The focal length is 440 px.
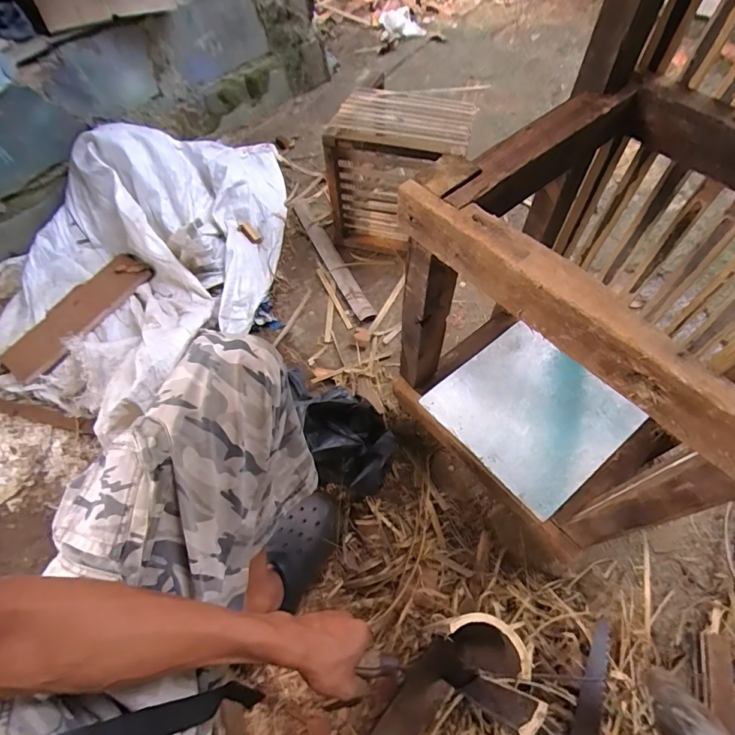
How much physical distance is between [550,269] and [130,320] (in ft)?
3.339

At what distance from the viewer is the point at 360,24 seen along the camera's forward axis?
202.5 cm

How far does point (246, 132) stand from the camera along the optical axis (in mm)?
1562

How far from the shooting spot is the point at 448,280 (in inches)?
23.47

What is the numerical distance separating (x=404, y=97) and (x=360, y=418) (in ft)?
2.547

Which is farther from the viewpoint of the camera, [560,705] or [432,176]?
[560,705]

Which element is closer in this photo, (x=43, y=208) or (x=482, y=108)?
(x=43, y=208)

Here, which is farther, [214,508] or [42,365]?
[42,365]

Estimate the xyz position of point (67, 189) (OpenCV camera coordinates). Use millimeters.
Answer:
(-808, -478, 1180)

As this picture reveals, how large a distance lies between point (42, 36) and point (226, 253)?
66.0 cm

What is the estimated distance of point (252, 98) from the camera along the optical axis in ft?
5.347

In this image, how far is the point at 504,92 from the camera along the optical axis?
1.590 m

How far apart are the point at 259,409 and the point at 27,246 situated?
1160 millimetres

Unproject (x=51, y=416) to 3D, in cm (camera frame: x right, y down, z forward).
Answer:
(-69.6, 10.8, 96.6)

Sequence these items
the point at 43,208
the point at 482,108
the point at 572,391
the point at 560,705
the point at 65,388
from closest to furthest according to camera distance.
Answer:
the point at 560,705 → the point at 572,391 → the point at 65,388 → the point at 43,208 → the point at 482,108

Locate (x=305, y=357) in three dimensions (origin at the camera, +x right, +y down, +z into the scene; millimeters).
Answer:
(-144, -23, 1020)

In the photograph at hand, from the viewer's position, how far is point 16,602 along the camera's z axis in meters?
0.312

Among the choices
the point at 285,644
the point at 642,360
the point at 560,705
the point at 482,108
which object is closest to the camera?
the point at 642,360

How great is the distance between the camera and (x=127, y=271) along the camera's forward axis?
3.615 feet

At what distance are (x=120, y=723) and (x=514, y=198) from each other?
61.9 cm

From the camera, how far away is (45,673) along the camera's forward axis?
0.317m

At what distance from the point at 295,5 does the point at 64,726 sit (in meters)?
2.006

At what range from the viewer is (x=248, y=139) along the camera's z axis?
5.186 ft
